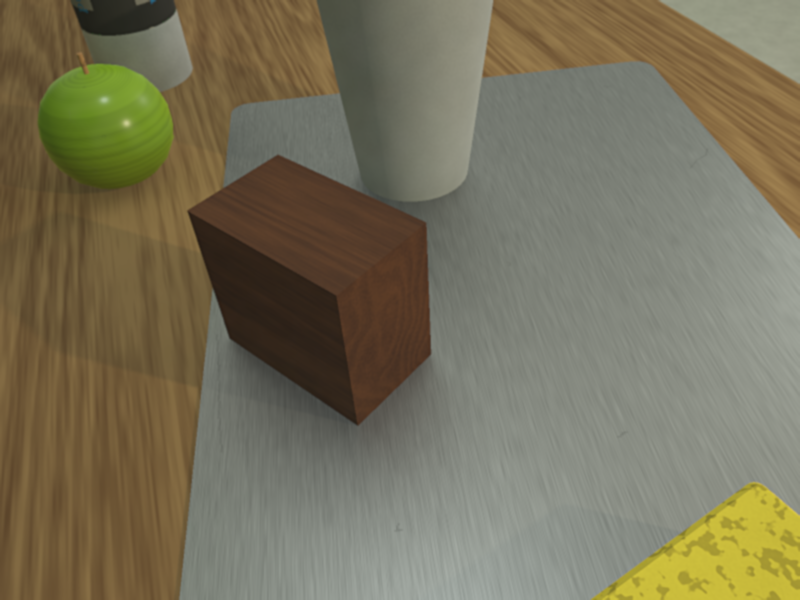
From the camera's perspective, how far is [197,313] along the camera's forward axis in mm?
305

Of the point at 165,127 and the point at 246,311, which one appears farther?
the point at 165,127

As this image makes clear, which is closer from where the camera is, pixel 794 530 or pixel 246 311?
pixel 794 530

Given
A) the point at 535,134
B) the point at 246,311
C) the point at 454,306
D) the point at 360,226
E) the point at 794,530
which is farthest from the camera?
the point at 535,134

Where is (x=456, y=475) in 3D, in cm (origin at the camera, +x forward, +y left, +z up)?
(23.9, -1.9, -6.0)

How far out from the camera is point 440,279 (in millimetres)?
310

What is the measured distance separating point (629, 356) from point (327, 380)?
0.385ft

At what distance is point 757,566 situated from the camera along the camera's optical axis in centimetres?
17.4

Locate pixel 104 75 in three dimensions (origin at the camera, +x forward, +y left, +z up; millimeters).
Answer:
(344, 145, 110)

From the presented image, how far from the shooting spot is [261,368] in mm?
279

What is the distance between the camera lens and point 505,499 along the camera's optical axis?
0.232 m

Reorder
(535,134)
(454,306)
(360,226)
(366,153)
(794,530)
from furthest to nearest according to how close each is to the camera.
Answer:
(535,134), (366,153), (454,306), (360,226), (794,530)

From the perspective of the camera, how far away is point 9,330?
0.304 meters

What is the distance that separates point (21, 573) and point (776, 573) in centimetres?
22.0

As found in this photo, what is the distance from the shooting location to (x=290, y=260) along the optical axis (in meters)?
0.223

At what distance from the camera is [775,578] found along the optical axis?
172 mm

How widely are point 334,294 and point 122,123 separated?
7.55 inches

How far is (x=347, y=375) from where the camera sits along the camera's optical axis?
0.237 meters

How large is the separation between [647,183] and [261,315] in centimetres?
21.0

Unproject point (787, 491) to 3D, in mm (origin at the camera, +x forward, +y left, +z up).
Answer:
(228, -126, -62)

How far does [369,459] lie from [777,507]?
0.413 feet

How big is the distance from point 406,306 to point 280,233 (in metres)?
0.050

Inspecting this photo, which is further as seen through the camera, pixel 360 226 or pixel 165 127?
pixel 165 127
